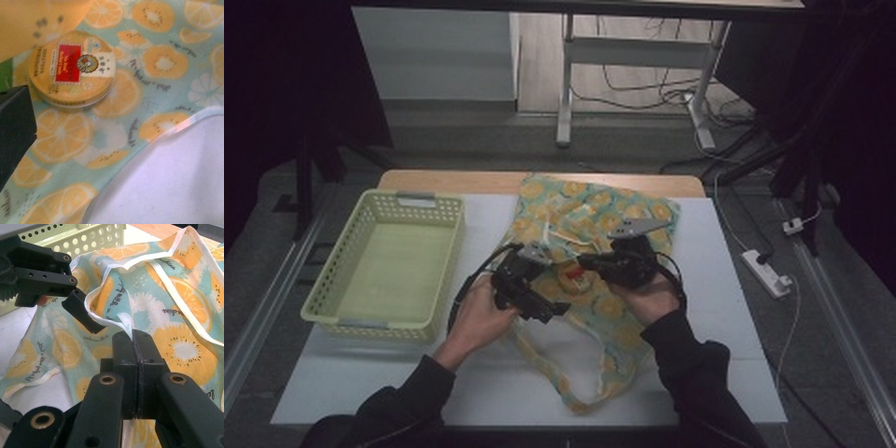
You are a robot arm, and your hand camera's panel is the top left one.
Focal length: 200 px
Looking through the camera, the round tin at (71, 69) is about 17.3 centimetres away.
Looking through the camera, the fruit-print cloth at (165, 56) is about 19.9 centimetres away.
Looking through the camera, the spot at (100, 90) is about 16.8 centimetres away.
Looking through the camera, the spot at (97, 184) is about 15.0 centimetres away.
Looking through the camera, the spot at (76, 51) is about 18.0 centimetres away.
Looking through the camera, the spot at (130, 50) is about 20.0 centimetres away.
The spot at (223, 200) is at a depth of 15.4 centimetres.
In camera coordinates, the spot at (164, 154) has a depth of 16.3 centimetres.
